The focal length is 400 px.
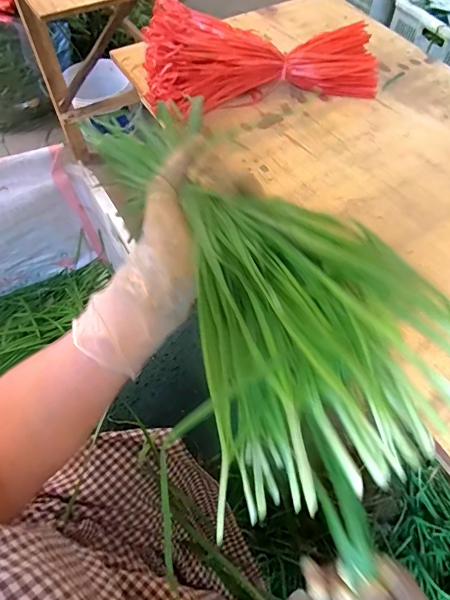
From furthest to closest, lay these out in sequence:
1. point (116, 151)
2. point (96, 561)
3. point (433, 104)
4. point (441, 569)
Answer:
point (441, 569) > point (433, 104) > point (116, 151) > point (96, 561)

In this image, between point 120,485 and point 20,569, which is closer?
point 20,569

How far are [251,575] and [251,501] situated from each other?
1.261 feet

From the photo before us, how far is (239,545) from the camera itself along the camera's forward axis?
571 mm

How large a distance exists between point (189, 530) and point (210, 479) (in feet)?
0.216

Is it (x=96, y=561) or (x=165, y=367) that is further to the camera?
(x=165, y=367)

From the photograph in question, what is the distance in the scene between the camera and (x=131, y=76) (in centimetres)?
59.6

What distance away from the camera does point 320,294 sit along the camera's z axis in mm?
247

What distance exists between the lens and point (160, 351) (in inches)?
19.78

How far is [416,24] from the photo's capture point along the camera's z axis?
4.212 ft

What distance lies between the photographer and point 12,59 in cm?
123.2

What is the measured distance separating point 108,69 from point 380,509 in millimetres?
1672

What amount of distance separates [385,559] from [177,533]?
1.007 ft

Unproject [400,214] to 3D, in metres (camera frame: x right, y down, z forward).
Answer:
(0.208, -0.102, 0.466)

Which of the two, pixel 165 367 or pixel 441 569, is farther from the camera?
pixel 441 569

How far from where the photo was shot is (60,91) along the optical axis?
3.801ft

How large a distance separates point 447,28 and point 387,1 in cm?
28.1

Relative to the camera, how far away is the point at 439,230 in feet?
1.480

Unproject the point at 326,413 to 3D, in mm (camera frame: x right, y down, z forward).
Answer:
(64, 72, 252)

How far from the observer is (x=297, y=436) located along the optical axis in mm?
260

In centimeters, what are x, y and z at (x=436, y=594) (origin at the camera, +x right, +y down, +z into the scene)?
(38.8, 53.8, 73.9)

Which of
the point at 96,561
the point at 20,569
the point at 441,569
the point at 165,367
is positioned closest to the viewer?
the point at 20,569

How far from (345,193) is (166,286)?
292 mm
